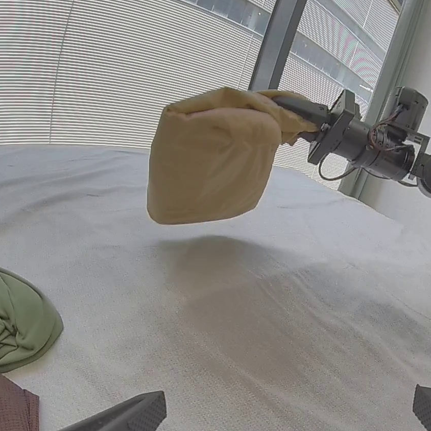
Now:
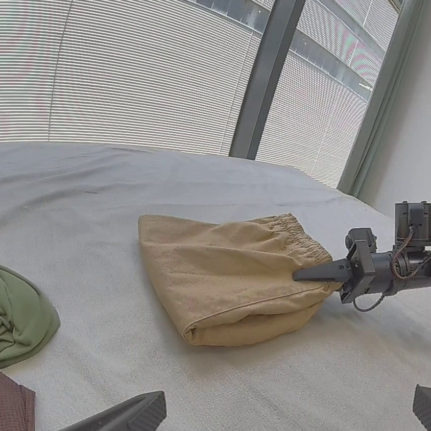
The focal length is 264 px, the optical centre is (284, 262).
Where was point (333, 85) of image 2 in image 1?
[333, 86]
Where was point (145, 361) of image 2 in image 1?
[149, 365]
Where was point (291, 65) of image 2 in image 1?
[292, 66]
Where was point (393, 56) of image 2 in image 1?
[394, 57]
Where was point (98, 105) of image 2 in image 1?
[100, 108]
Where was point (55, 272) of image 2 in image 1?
[59, 276]
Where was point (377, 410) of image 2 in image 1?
[380, 412]
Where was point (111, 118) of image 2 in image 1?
[112, 121]
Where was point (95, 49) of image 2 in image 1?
[96, 52]
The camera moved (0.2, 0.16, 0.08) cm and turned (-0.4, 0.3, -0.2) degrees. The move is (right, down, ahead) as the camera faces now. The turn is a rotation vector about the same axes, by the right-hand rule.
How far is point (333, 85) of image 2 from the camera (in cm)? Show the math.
In image 1: (333, 86)
Lens distortion: too large to triangulate
Depth by eye ≈ 153.8 cm
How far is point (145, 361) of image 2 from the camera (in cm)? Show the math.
In image 1: (149, 365)
Lens distortion: too large to triangulate
Depth by eye ≈ 21.4 cm
